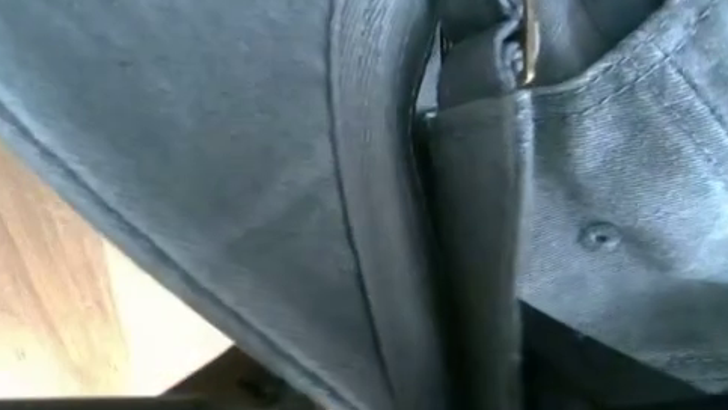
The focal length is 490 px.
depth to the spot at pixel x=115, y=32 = 0.066 meters
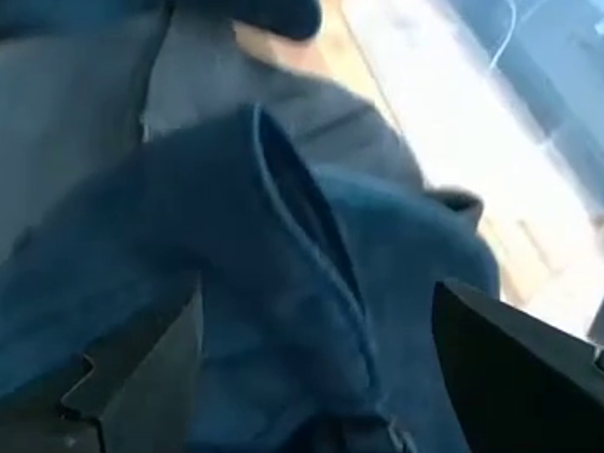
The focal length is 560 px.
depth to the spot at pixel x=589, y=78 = 0.251 meters
